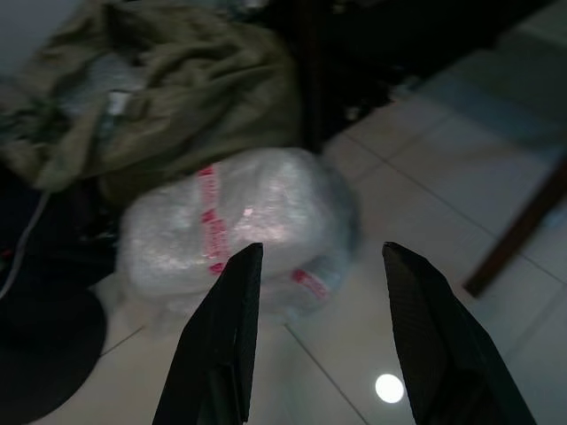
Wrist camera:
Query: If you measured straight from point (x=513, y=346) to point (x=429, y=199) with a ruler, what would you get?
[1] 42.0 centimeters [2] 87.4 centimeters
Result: [1]
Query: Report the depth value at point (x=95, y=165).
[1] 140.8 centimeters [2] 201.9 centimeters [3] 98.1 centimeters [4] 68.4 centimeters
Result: [4]
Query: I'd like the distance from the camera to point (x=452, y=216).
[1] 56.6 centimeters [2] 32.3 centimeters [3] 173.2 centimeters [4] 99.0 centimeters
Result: [4]
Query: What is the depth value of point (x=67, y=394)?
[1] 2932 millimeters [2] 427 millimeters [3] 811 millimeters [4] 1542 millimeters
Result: [3]
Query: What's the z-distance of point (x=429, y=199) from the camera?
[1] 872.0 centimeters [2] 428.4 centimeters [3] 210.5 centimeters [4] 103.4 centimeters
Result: [4]
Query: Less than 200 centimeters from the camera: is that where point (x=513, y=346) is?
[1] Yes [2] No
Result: [1]
